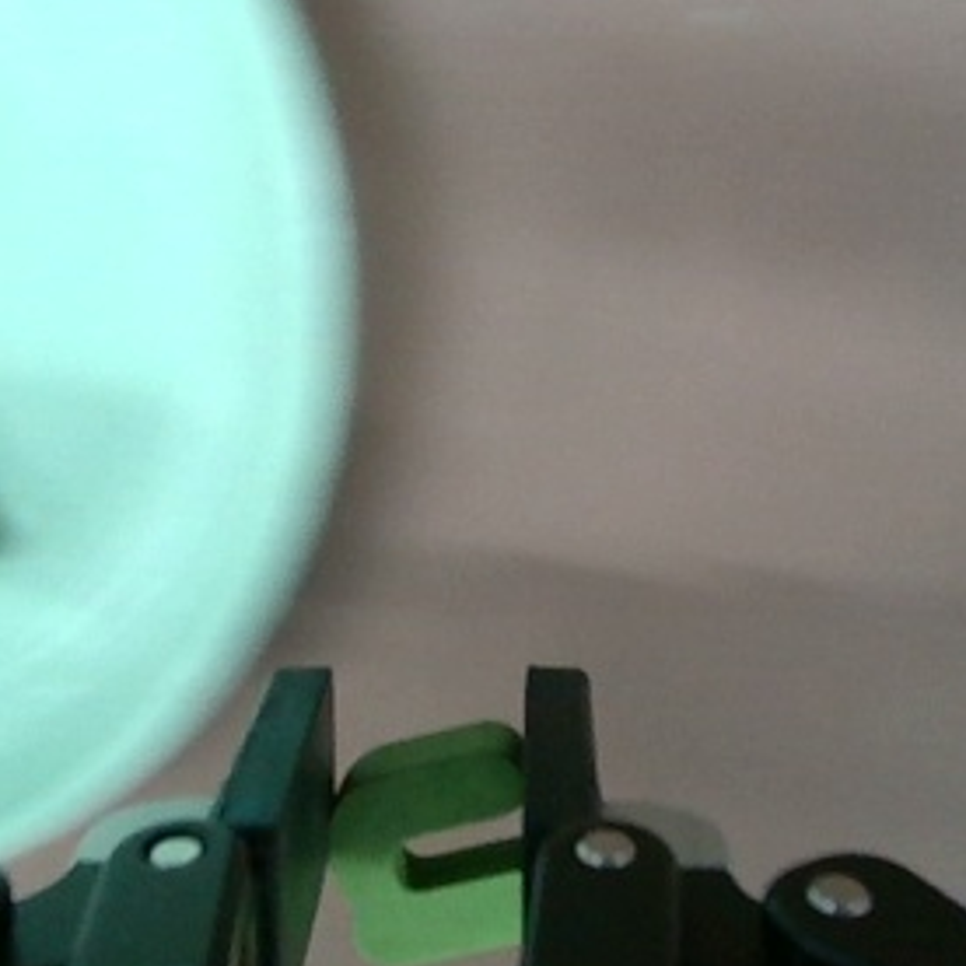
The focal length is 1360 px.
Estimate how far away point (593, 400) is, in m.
0.203
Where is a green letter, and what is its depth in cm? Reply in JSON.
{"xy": [425, 817], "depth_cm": 14.7}
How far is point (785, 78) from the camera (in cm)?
19.0
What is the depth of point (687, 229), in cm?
19.6
